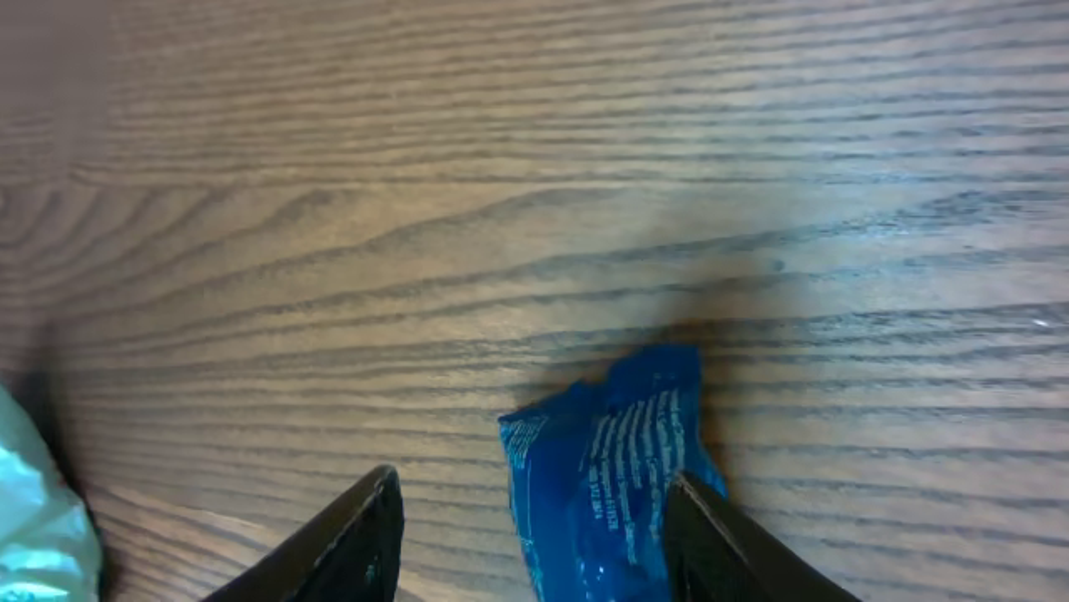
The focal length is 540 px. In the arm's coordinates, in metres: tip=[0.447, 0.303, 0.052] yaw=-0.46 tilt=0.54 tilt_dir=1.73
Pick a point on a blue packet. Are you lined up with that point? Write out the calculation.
Blue packet: pixel (603, 442)
Spot straight below the gripper: (570, 454)
Offset right in the picture ≈ 0.006 m
Offset up in the picture ≈ 0.003 m
Picture right, in the arm's axes = (cos(yaw), sin(yaw)) = (cos(-0.46), sin(-0.46)) = (0.896, -0.444)
Picture up, in the arm's axes = (-sin(yaw), cos(yaw)) = (0.444, 0.896)
Move = offset right × picture right + offset up × picture up = 0.006 × (0.896, -0.444) + 0.003 × (0.444, 0.896) = (0.007, 0.000) m
Target = tip + move = (0.447, 0.303) + (0.007, 0.000) = (0.454, 0.303) m
Length of the move = √(0.007² + 0.000²) = 0.007 m
Lined up (within 0.02 m)? 0.007 < 0.02, so yes
